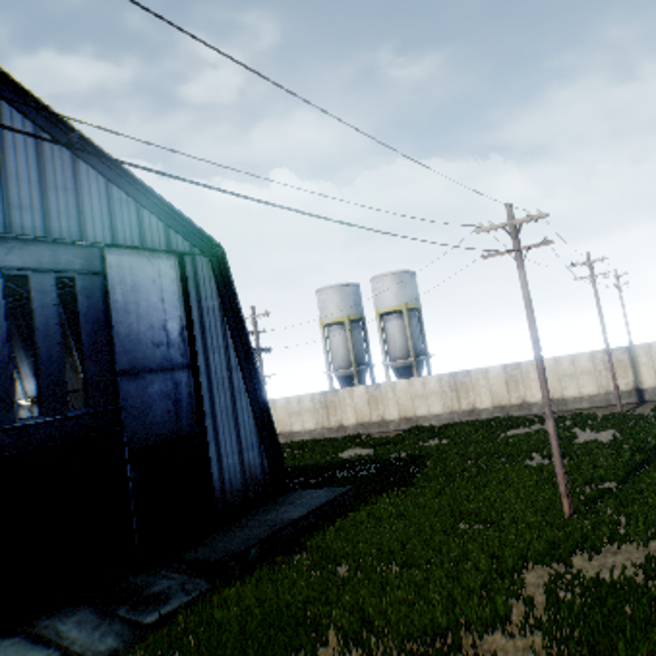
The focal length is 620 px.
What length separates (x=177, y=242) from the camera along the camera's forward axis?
2533cm

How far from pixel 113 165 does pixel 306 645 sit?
17068 millimetres

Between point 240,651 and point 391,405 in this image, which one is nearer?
point 240,651

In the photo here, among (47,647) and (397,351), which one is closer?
(47,647)

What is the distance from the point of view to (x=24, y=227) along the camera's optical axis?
19.9 metres

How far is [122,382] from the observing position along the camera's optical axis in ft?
72.7

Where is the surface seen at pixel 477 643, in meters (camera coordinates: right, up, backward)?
(3.06, -6.31, -12.77)

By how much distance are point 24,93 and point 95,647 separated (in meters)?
16.0

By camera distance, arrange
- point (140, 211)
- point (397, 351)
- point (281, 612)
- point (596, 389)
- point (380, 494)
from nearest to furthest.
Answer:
point (281, 612) < point (140, 211) < point (380, 494) < point (596, 389) < point (397, 351)

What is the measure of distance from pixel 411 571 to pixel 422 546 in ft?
8.86

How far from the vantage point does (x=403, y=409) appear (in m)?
46.8

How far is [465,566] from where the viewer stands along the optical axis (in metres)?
15.5

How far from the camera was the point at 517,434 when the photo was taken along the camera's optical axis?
35.1 metres

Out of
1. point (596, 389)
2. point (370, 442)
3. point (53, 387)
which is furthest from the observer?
point (370, 442)

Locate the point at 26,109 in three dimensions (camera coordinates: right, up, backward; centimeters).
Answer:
(-943, 699, -2046)

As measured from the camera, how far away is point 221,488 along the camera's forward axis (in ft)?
83.5

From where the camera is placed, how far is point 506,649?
12.3 m

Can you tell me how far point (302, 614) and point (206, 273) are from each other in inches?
582

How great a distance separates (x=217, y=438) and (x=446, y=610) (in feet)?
45.3

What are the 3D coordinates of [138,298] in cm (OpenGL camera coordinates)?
(-664, 112, -2322)

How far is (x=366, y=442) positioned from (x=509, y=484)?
68.0ft

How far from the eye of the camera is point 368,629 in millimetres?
14407

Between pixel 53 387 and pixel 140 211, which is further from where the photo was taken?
pixel 140 211
